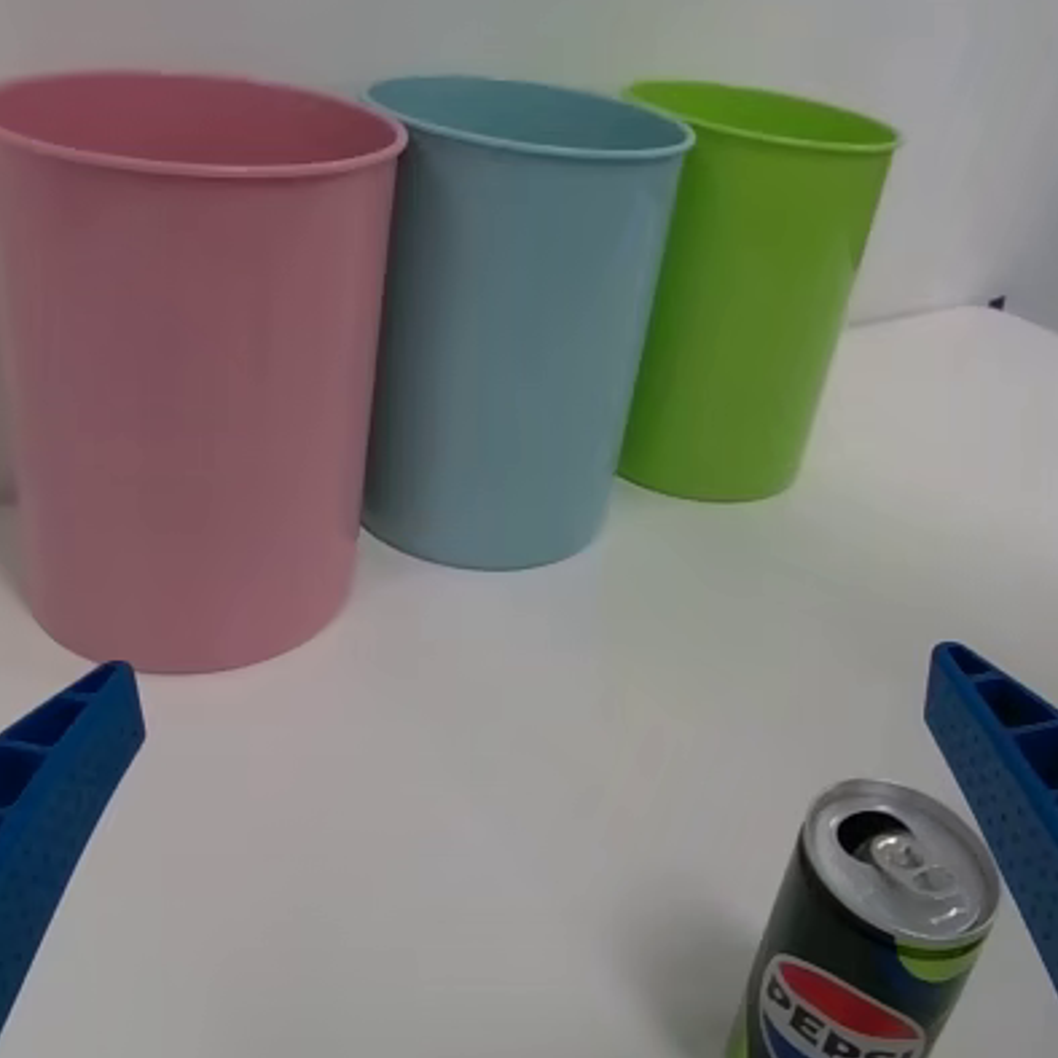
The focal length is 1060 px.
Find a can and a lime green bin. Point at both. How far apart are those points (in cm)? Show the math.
Can: at (876, 922), depth ~ 26.4 cm
Lime green bin: at (769, 234), depth ~ 56.9 cm
Difference across the image ~ 22.0 cm
Depth difference = 56.9 - 26.4 = 30.5 cm
Total distance = sqrt(difference across the image**2 + depth difference**2) = sqrt(22.0**2 + 30.5**2) = 37.6 cm
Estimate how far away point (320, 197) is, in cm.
38.2
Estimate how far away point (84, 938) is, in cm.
34.0
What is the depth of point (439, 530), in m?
0.541
